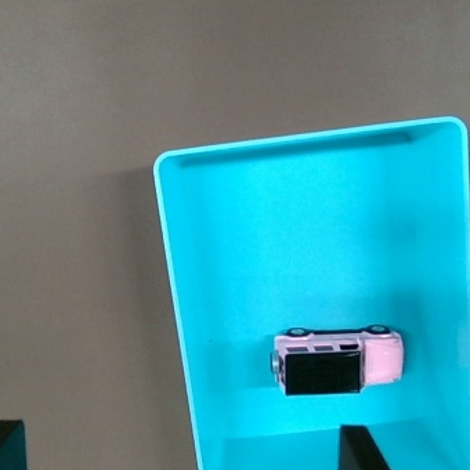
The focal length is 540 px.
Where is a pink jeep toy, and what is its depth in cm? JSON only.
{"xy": [349, 360], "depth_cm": 48.2}
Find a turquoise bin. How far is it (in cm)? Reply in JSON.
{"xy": [336, 228], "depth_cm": 52.0}
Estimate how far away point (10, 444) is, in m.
0.14
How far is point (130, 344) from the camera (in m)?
0.55
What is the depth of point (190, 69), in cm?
49.2
